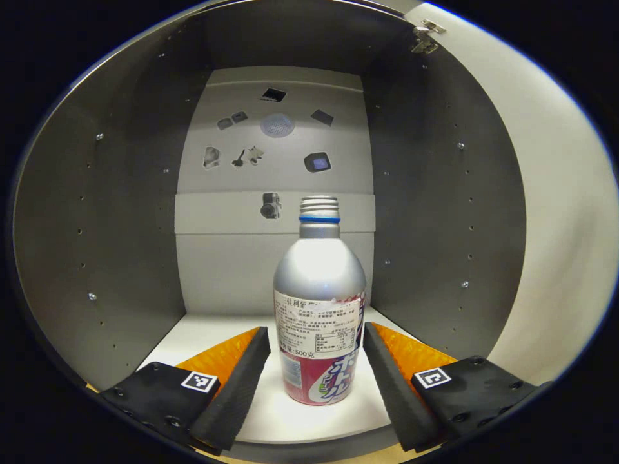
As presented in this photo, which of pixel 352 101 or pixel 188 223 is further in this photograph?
pixel 352 101

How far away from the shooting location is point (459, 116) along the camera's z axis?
146mm

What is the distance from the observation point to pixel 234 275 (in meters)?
0.312

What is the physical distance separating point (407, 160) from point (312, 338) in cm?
27.7

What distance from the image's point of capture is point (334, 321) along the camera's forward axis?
0.379ft

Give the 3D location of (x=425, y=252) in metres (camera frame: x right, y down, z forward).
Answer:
(0.145, 0.030, 0.229)

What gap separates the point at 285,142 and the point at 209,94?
0.743ft

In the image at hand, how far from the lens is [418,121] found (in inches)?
8.55

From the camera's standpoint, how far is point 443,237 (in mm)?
200

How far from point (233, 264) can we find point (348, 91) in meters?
0.471

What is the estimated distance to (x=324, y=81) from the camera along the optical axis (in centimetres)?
34.7

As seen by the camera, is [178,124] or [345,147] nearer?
[178,124]

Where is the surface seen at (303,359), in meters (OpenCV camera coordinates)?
(-0.005, 0.100, 0.117)

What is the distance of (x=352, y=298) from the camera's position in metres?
0.120

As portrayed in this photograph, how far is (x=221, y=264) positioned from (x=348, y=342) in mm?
253

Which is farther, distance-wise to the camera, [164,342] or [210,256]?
[210,256]

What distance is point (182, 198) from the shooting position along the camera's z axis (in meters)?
0.290
